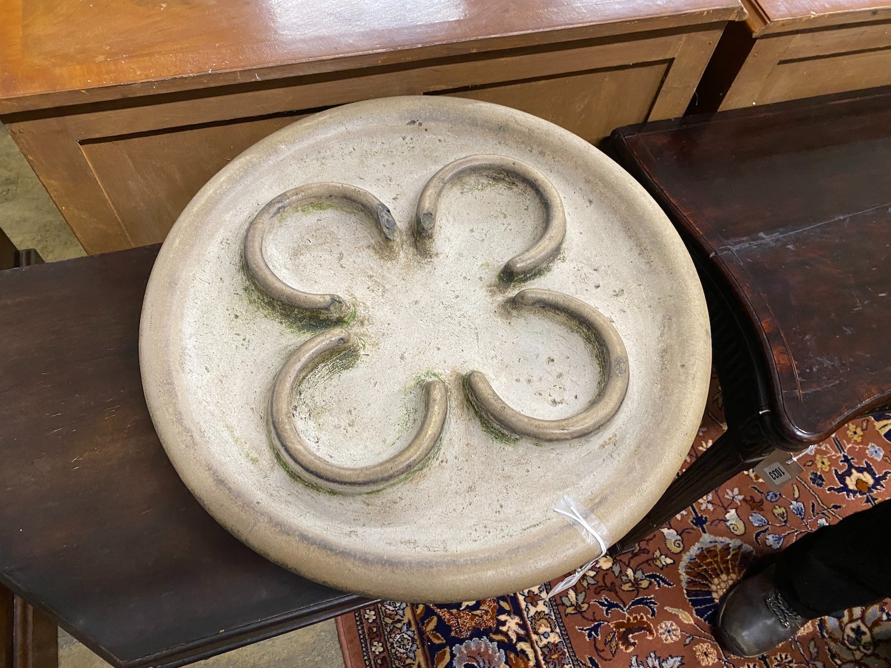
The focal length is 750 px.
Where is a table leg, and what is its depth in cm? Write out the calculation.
Pixel: (700, 480)
Endpoints: (609, 551), (761, 437)
Size in pixels = √((761 − 609)² + (551 − 437)²) = 190 px
Real size ≈ 21.6 cm
Distance from the camera = focal length × real size / size in pixels = 750 × 21.6 / 190 = 85.3 cm
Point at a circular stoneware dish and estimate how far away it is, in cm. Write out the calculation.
Pixel: (425, 346)
Endpoints: (140, 337), (706, 360)
Size in pixels = √((706 − 140)² + (360 − 337)²) = 566 px
Real size ≈ 52.6 cm
Distance from the camera = focal length × real size / size in pixels = 750 × 52.6 / 566 = 69.7 cm
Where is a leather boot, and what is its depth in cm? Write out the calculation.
Pixel: (756, 616)
Endpoints: (727, 650), (775, 568)
Size in pixels = √((775 − 727)² + (650 − 568)²) = 95 px
Real size ≈ 12.4 cm
Distance from the camera = focal length × real size / size in pixels = 750 × 12.4 / 95 = 97.9 cm
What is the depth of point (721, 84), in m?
0.949
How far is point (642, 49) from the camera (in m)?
0.859
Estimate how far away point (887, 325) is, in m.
0.801
